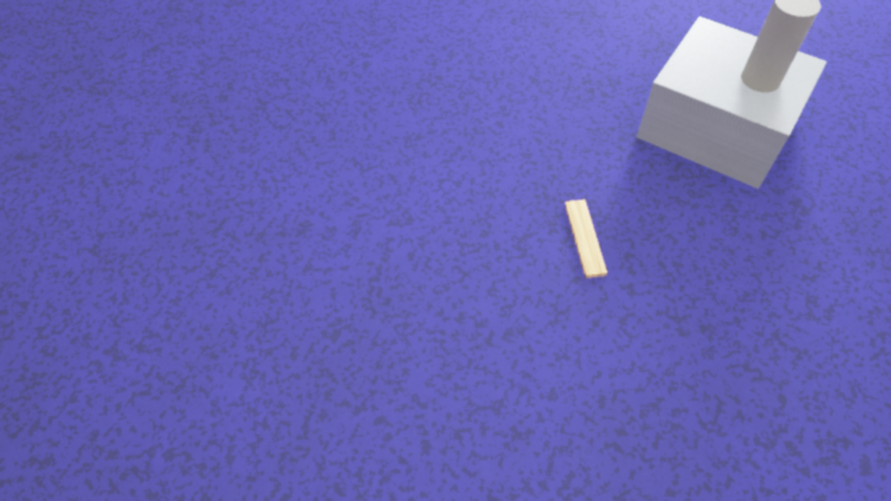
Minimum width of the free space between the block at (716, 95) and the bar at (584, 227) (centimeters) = 8
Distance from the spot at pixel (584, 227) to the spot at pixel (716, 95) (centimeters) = 14
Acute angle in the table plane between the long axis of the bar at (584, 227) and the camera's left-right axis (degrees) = 83
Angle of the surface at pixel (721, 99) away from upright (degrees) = 89
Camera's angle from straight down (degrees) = 34
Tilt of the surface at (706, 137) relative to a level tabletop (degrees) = 90
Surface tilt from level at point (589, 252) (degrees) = 1
